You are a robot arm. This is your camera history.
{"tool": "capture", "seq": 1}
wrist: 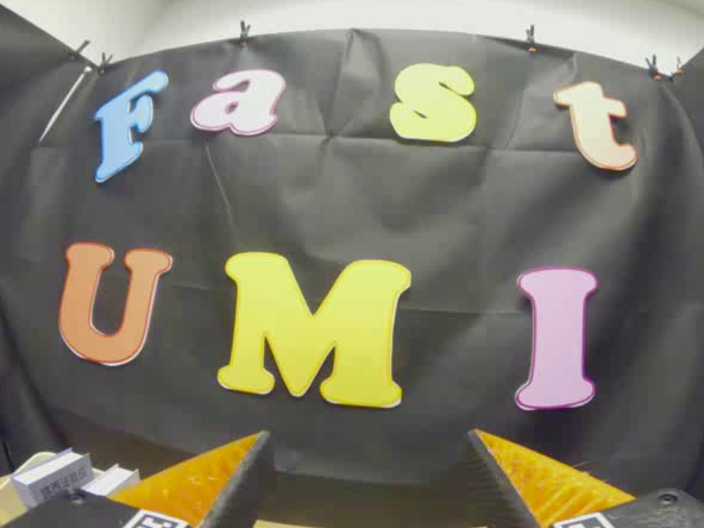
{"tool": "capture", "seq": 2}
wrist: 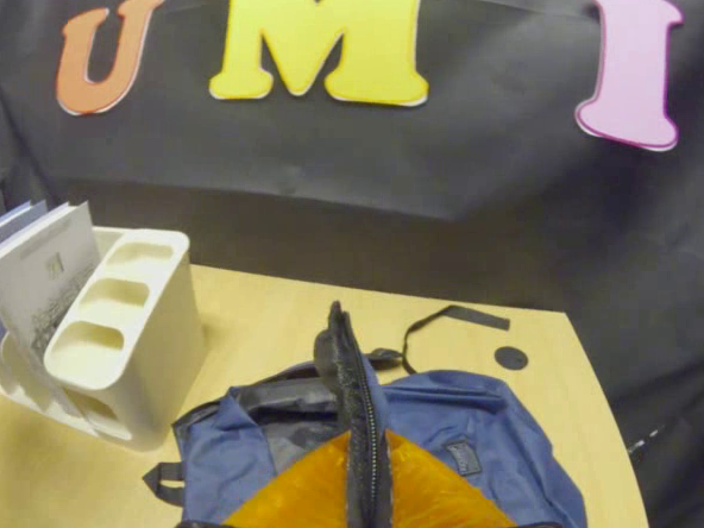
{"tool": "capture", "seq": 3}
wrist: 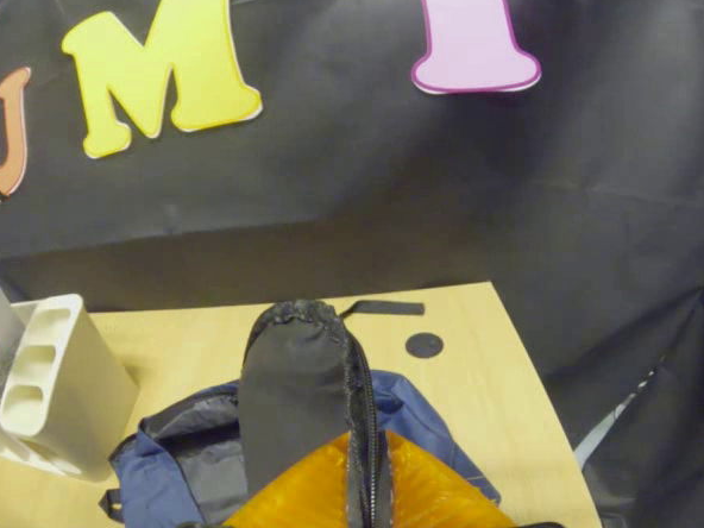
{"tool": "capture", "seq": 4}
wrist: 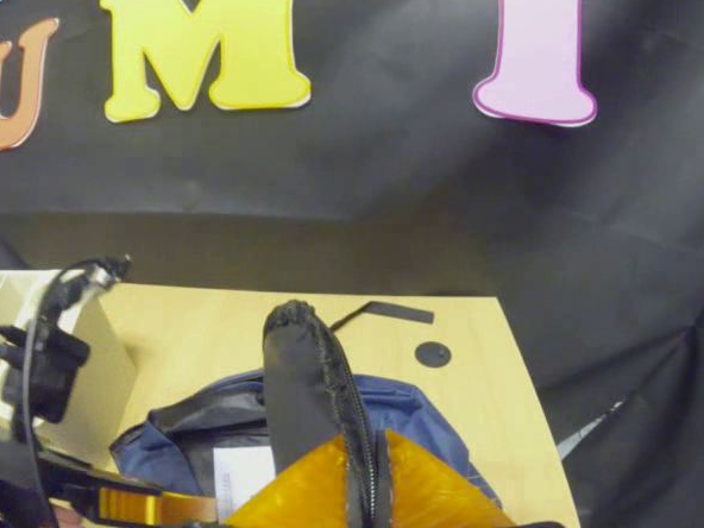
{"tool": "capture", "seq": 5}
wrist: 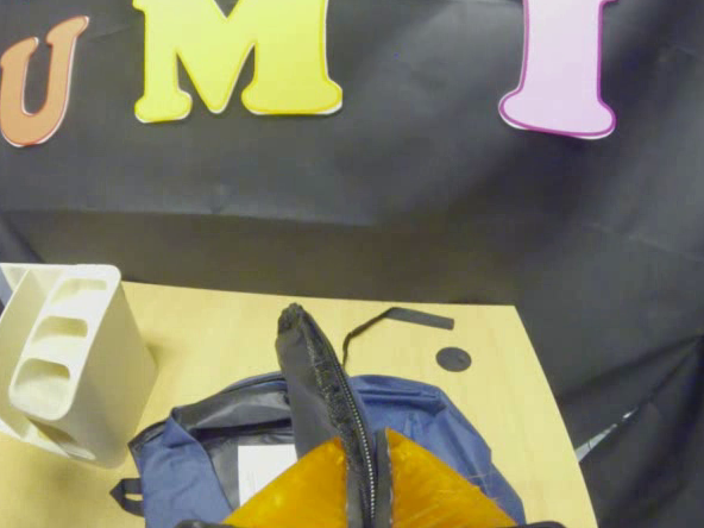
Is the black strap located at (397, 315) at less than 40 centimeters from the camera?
no
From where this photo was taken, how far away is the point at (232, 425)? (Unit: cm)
around 39.2 centimeters
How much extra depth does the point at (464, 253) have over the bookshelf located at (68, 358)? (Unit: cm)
around 25.6 centimeters
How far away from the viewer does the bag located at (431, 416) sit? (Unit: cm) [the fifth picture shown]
around 43.0 centimeters
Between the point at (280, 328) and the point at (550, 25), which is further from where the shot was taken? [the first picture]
the point at (550, 25)
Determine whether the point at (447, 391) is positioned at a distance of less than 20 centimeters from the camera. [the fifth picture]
no
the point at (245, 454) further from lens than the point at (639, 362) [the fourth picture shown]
no
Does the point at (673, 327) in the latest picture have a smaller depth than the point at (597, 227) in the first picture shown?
yes
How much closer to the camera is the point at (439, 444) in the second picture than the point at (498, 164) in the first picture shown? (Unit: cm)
42.6 centimeters
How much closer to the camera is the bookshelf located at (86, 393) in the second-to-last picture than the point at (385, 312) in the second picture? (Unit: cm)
29.5 centimeters
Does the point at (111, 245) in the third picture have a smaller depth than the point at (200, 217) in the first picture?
yes
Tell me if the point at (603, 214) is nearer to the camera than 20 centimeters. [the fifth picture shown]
no
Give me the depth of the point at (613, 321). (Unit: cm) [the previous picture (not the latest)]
around 61.8 centimeters
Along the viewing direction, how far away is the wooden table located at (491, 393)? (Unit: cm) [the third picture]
around 44.8 centimeters
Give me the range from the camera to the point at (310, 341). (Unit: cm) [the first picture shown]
around 71.9 centimeters
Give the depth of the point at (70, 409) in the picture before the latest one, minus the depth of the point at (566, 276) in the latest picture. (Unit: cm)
-27.5 centimeters
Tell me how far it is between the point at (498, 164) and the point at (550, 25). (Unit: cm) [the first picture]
around 75.3 centimeters
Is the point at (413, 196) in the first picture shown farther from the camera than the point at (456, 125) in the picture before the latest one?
yes
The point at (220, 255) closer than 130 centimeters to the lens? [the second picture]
yes
